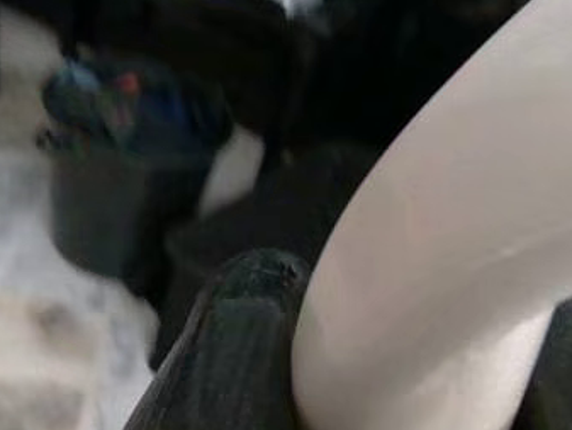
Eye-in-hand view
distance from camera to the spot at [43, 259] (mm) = 1103
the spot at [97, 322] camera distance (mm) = 1036
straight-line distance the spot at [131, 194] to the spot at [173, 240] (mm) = 148
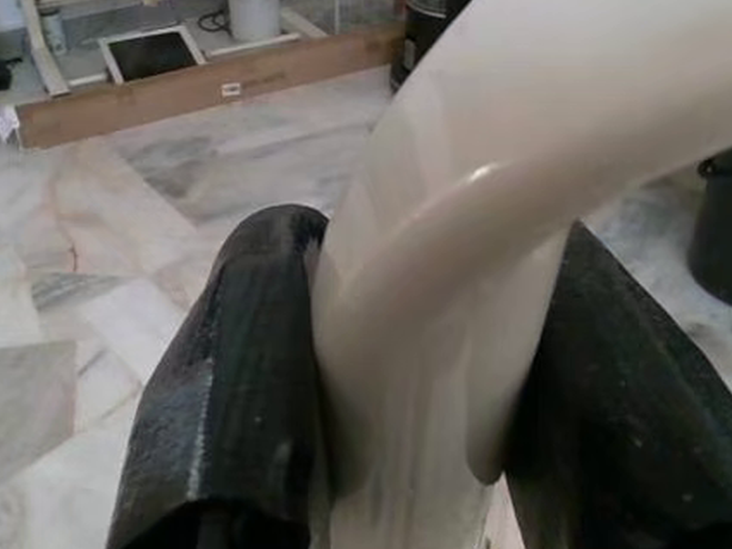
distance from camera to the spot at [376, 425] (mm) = 68
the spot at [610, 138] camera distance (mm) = 79
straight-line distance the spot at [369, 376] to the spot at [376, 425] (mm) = 6
